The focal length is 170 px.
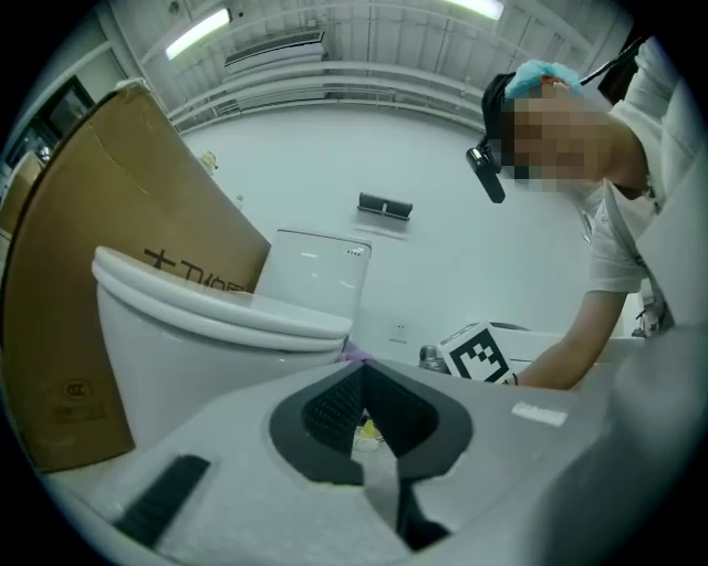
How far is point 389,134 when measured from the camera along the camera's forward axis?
3.938 ft

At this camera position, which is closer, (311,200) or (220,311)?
(220,311)

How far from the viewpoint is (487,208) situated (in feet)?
3.198

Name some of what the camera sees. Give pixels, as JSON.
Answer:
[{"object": "toilet", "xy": [200, 333]}, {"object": "brown cardboard box", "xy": [101, 222]}]

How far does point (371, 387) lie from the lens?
95 mm

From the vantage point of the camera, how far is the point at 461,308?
2.490 feet

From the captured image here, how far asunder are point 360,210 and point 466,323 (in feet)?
2.726

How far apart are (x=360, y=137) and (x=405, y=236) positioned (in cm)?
103.5

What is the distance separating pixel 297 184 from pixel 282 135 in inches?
31.85

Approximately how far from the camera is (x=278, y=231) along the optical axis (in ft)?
1.893

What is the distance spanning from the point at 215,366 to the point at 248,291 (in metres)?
0.533

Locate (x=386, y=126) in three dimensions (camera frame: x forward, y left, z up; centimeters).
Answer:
(125.0, -25.5, 144.6)

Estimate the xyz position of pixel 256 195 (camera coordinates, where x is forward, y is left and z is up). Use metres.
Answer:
(0.949, 0.698, 0.560)

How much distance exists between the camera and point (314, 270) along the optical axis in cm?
53.2

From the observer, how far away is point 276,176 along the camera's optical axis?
1.002 m

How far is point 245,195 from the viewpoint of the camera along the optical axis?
0.952 m

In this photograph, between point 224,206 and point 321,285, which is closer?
point 224,206

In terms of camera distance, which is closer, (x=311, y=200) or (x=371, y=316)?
(x=371, y=316)
